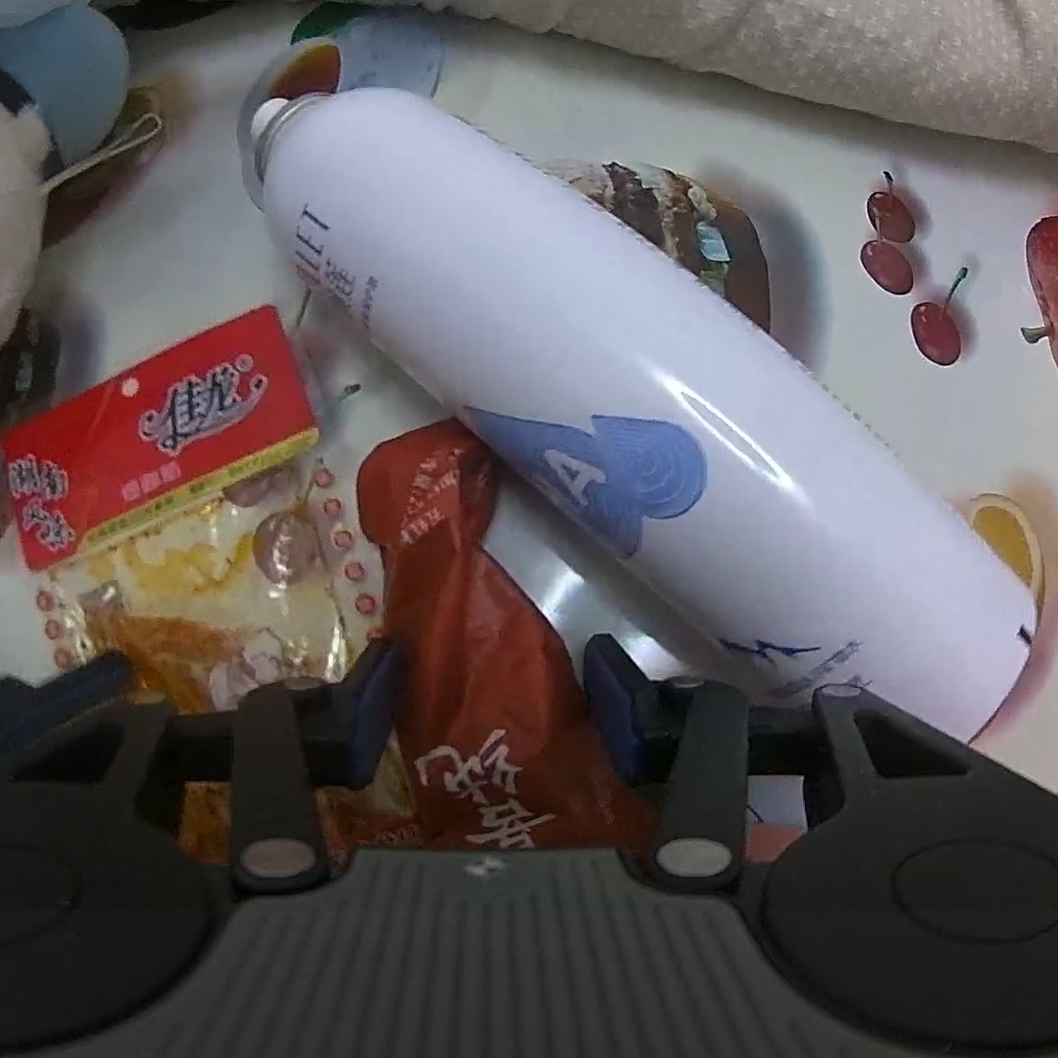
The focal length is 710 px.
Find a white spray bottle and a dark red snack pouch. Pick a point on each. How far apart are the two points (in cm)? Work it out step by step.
White spray bottle: at (612, 377), depth ~ 11.9 cm
Dark red snack pouch: at (501, 744), depth ~ 12.0 cm
Gap in the image plane ~ 6.7 cm
Depth gap = 12.0 - 11.9 = 0.1 cm
Total distance = sqrt(gap in the image plane**2 + depth gap**2) = sqrt(6.7**2 + 0.1**2) = 6.7 cm
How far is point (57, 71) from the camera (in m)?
0.15
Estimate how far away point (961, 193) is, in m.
0.18
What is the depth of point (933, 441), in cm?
16.1
